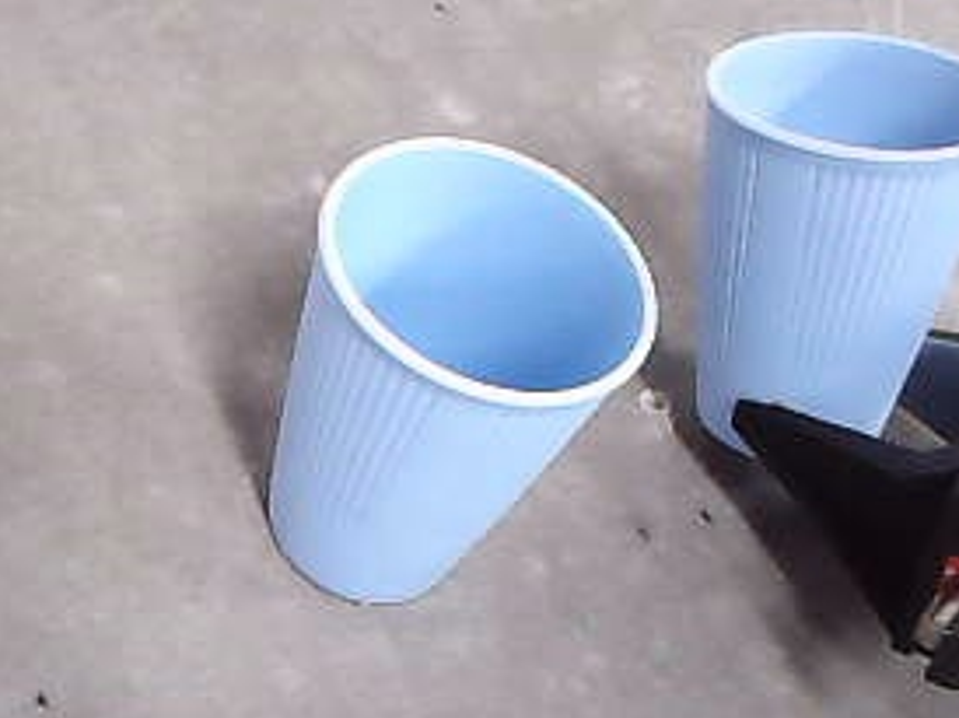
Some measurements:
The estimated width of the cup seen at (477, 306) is 7.4 cm.
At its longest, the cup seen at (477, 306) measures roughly 11.8 cm.
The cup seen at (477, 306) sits 43.5 cm from the camera.
